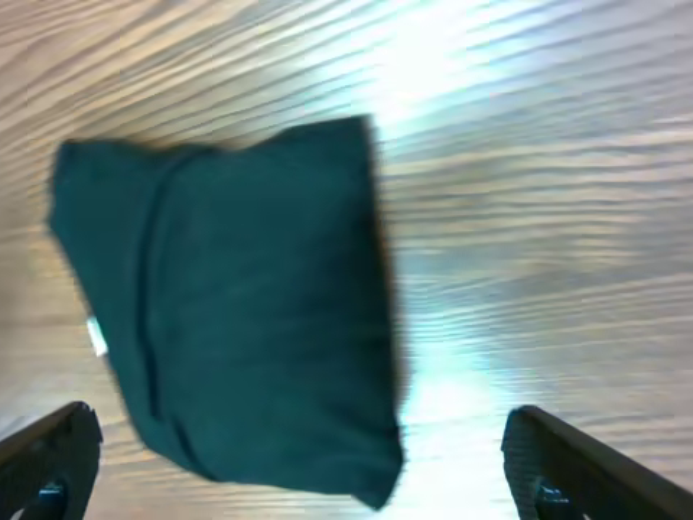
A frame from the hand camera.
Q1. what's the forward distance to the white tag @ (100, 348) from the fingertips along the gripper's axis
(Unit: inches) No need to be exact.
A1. 9 inches more.

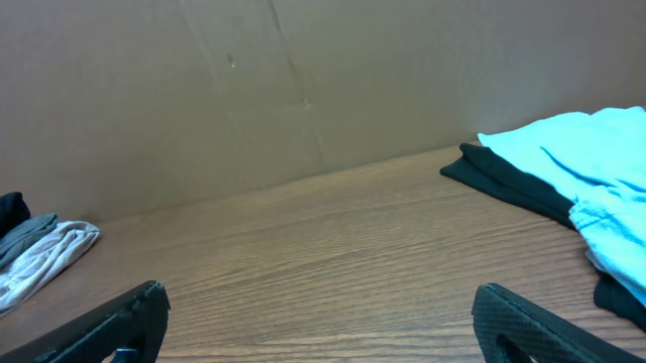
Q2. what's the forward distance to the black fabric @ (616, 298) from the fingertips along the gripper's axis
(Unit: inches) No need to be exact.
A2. 5 inches more.

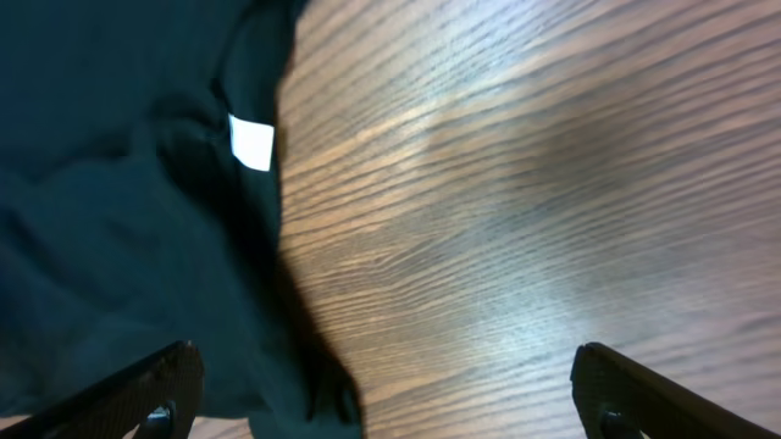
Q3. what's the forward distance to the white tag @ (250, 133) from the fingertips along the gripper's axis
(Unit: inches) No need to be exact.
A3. 6 inches more.

